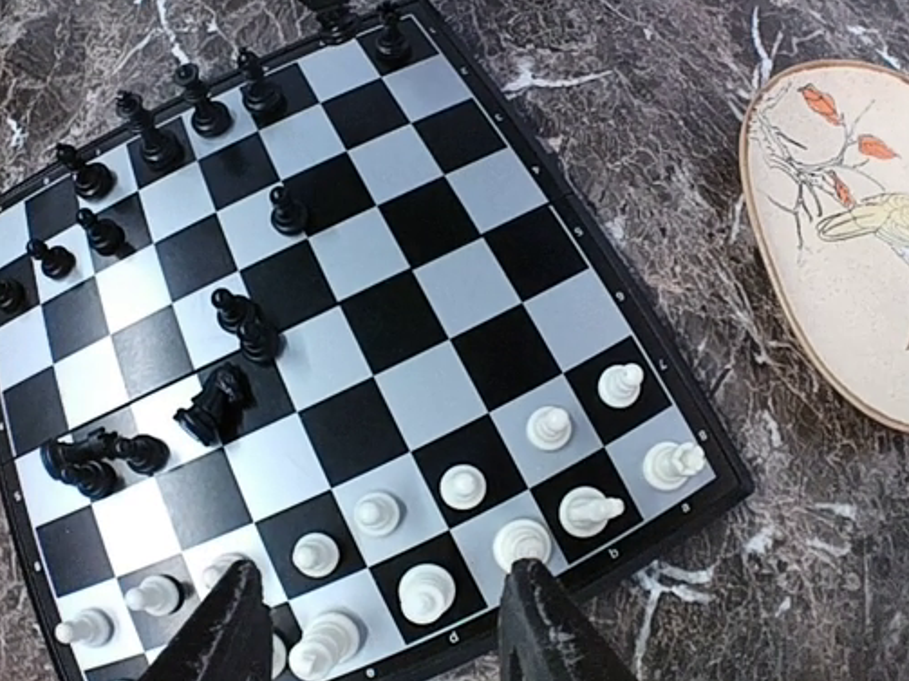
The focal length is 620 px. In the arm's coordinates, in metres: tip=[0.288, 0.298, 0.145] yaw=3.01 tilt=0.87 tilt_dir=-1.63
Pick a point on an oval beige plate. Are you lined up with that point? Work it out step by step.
Oval beige plate: pixel (859, 165)
Where the gripper would land if lowered straight down: (413, 561)
Offset right in the picture: about 0.232 m
Offset up in the picture: about 0.161 m
Picture right, in the arm's axes = (cos(yaw), sin(yaw)) = (cos(3.01), sin(3.01)) = (-0.991, 0.131)
Picture up, in the arm's axes = (-sin(yaw), cos(yaw)) = (-0.131, -0.991)
Move = offset right * picture right + offset up * picture up = 0.232 * (-0.991, 0.131) + 0.161 * (-0.131, -0.991) = (-0.251, -0.129) m
Goal = tip + move = (0.288, 0.298) + (-0.251, -0.129) = (0.037, 0.169) m
Length of the move = sqrt((-0.251)^2 + (-0.129)^2) = 0.282 m
Lined up (within 0.02 m)? 0.282 >= 0.02, so no
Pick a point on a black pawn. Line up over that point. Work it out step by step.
Black pawn: pixel (212, 120)
Where the gripper would land if lowered straight down: (413, 561)
Offset right in the picture: about -0.089 m
Offset up in the picture: about 0.187 m
Picture right, in the arm's axes = (cos(yaw), sin(yaw)) = (cos(3.01), sin(3.01)) = (-0.991, 0.131)
Picture up, in the arm's axes = (-sin(yaw), cos(yaw)) = (-0.131, -0.991)
Move = offset right * picture right + offset up * picture up = -0.089 * (-0.991, 0.131) + 0.187 * (-0.131, -0.991) = (0.064, -0.197) m
Goal = tip + move = (0.288, 0.298) + (0.064, -0.197) = (0.352, 0.101) m
Length of the move = sqrt(0.064^2 + (-0.197)^2) = 0.207 m
Lined up before the move (within 0.02 m)? 0.207 >= 0.02, so no
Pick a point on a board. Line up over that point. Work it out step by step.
Board: pixel (454, 297)
Where the gripper would land if lowered straight down: (413, 561)
Offset right in the picture: about 0.017 m
Offset up in the picture: about 0.098 m
Picture right, in the arm's axes = (cos(yaw), sin(yaw)) = (cos(3.01), sin(3.01)) = (-0.991, 0.131)
Picture up, in the arm's axes = (-sin(yaw), cos(yaw)) = (-0.131, -0.991)
Move = offset right * picture right + offset up * picture up = 0.017 * (-0.991, 0.131) + 0.098 * (-0.131, -0.991) = (-0.030, -0.095) m
Goal = tip + move = (0.288, 0.298) + (-0.030, -0.095) = (0.258, 0.203) m
Length of the move = sqrt((-0.030)^2 + (-0.095)^2) = 0.100 m
Lined up before the move (within 0.02 m)? 0.100 >= 0.02, so no
